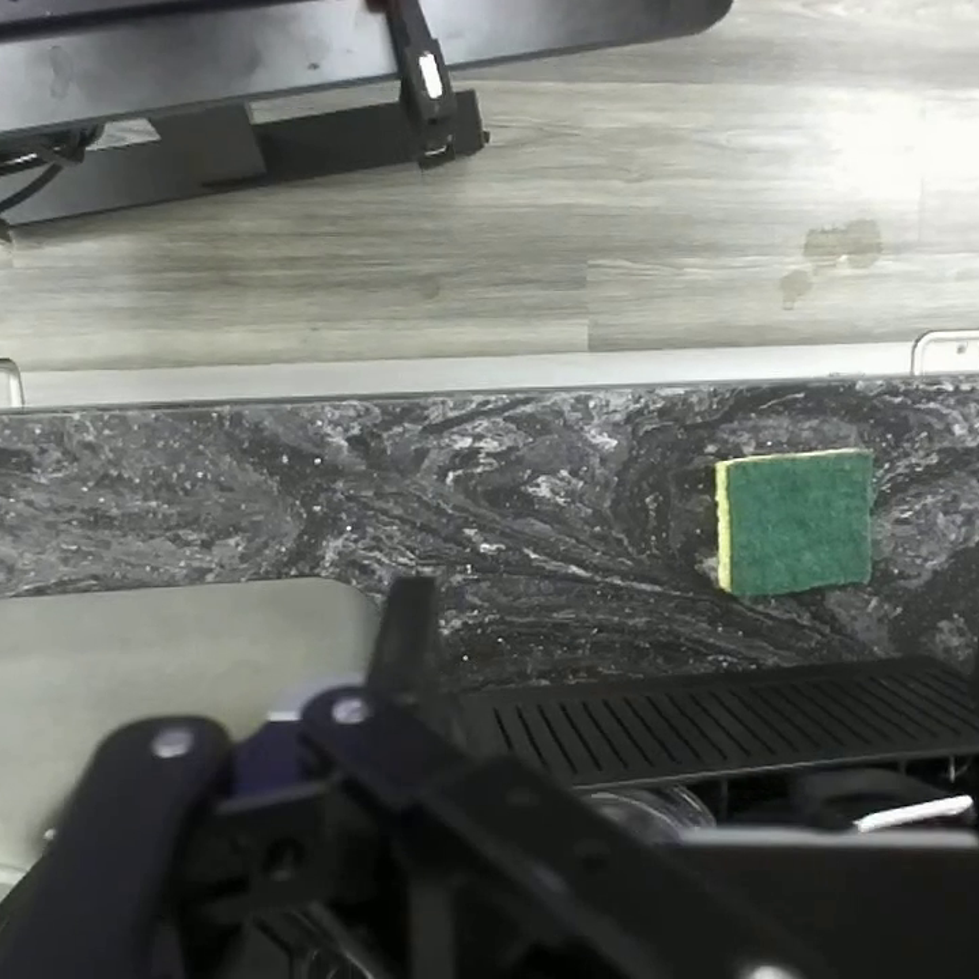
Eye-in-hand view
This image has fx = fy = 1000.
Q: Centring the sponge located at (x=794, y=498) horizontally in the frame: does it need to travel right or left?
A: left
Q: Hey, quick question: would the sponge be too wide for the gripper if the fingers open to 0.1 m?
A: no
